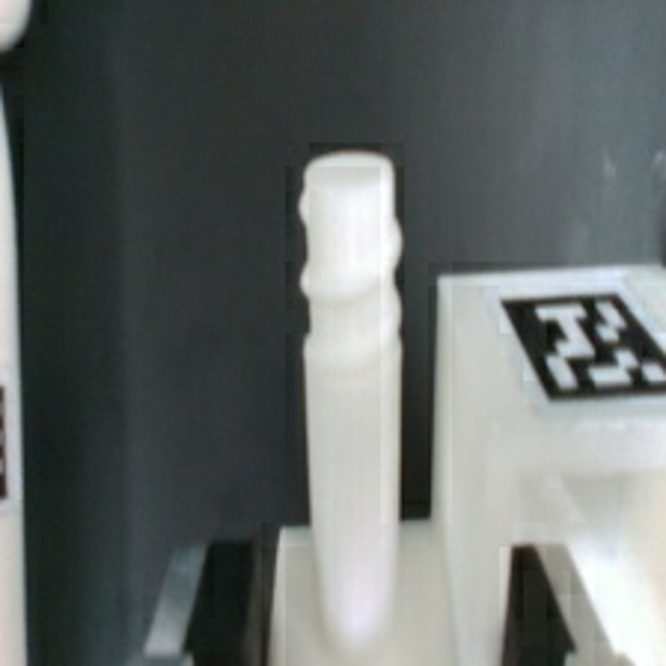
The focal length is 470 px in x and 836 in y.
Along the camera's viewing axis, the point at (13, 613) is 14.9 cm out.
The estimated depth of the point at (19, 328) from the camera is 15.4 cm.
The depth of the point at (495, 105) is 15.2 cm.
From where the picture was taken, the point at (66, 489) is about 15.4 cm away.
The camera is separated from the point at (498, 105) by 15.2 cm.
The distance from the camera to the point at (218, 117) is 15.3 cm.
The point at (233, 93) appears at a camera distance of 15.3 cm.
